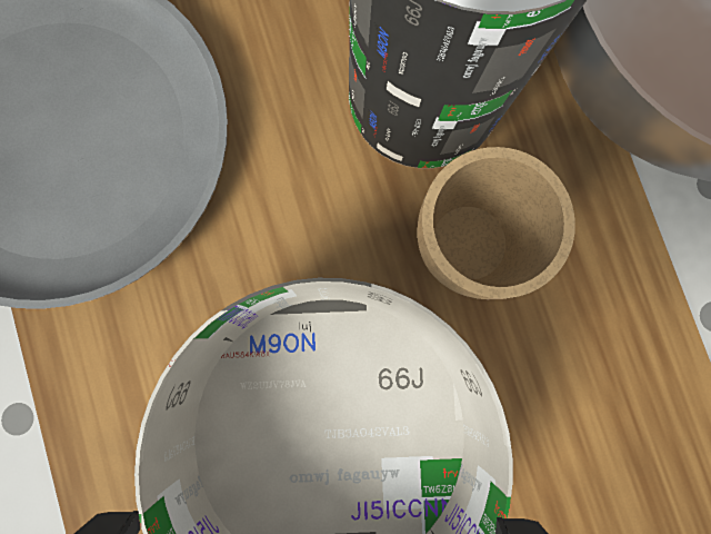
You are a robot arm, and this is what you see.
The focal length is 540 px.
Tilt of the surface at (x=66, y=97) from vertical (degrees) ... 90
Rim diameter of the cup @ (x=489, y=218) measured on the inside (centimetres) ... 4.4
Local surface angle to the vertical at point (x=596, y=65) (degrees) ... 5
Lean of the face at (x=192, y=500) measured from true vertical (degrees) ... 5
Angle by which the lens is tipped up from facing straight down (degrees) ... 7
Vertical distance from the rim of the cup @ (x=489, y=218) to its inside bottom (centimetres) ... 4.4
